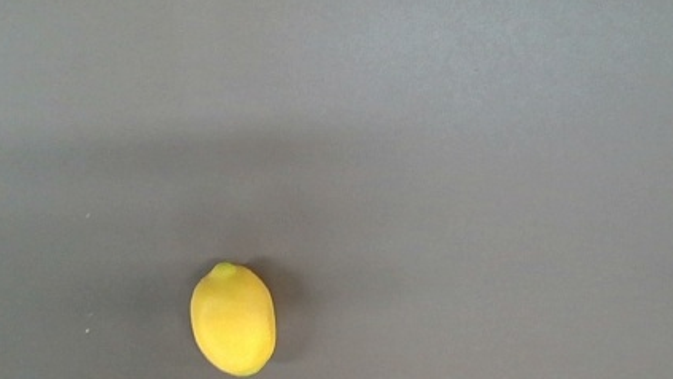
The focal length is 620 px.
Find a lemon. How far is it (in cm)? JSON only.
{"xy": [234, 317], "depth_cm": 45.4}
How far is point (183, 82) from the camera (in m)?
0.45
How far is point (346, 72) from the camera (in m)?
0.45
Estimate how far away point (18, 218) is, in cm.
48.1
